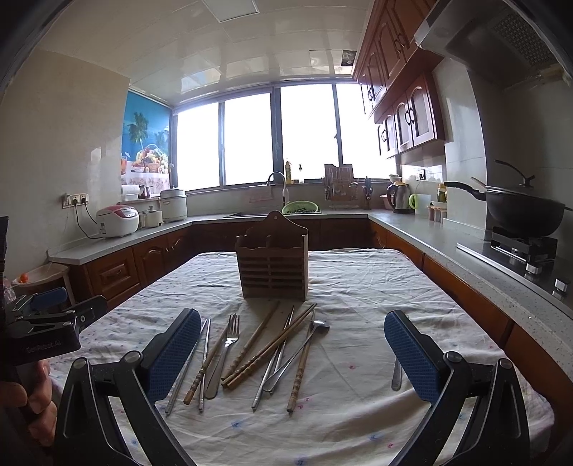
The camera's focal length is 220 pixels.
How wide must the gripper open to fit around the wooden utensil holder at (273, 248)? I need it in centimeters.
Maybe 15.0 cm.
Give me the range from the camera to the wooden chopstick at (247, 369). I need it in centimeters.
It's about 25.5 cm away.
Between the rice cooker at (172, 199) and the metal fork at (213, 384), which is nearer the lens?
The metal fork, it seems.
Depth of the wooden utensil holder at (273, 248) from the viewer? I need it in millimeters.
Looks like 445 mm.
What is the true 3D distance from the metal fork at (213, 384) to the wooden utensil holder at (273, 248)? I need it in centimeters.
approx 28.3 cm
